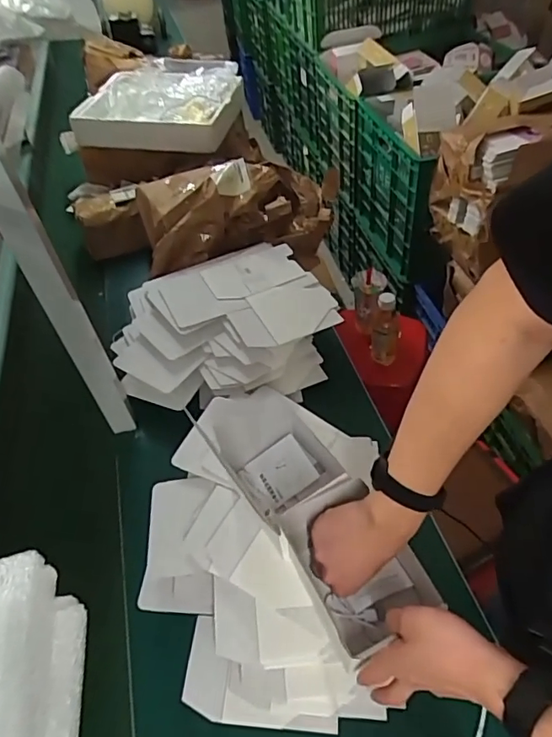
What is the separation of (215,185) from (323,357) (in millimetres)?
429

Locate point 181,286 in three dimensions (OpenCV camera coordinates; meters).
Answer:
(-0.178, -0.156, 0.960)

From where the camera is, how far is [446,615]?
453 mm

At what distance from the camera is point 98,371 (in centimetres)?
79.6

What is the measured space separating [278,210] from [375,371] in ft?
1.58

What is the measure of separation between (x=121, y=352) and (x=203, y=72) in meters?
0.86

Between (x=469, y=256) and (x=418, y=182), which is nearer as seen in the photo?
(x=469, y=256)

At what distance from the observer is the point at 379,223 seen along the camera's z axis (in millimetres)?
1730

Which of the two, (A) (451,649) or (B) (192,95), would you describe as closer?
(A) (451,649)

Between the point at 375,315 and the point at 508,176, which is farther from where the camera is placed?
the point at 375,315

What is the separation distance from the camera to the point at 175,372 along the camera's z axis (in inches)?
34.78

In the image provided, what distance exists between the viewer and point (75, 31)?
0.98 meters

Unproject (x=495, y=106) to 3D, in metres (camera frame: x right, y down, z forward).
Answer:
(0.597, -0.710, 1.341)

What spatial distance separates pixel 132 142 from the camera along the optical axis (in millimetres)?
1326

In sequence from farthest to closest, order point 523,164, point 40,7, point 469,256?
point 469,256 → point 523,164 → point 40,7

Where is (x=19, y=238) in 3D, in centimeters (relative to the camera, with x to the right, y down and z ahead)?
(-29.9, -15.3, 59.5)

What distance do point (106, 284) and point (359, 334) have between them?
2.234ft

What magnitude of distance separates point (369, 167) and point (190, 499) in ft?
4.48

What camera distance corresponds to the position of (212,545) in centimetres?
67.1

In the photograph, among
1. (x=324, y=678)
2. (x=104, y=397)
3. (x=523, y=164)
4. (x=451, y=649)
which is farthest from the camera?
(x=523, y=164)

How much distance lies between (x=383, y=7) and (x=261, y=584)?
7.041ft

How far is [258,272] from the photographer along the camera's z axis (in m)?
1.00

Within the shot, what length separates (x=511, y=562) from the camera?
52.9 cm
